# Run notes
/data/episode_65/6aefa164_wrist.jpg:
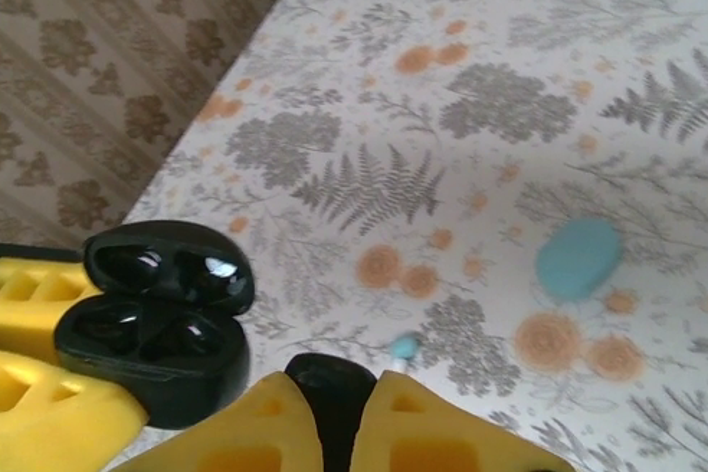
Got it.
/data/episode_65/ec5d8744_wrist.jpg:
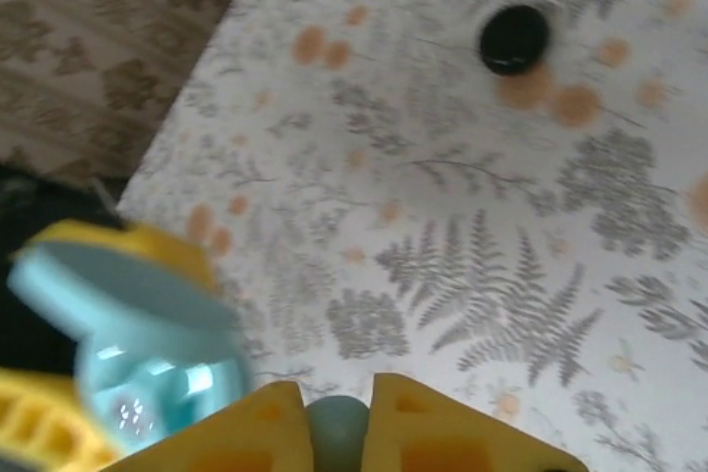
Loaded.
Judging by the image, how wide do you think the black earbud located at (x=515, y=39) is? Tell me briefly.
About 4.8 cm, judging by the image.
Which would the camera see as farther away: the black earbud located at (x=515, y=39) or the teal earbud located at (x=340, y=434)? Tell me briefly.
Farther: the black earbud
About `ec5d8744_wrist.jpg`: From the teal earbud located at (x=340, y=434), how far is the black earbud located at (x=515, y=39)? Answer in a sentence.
It's about 34.8 cm.
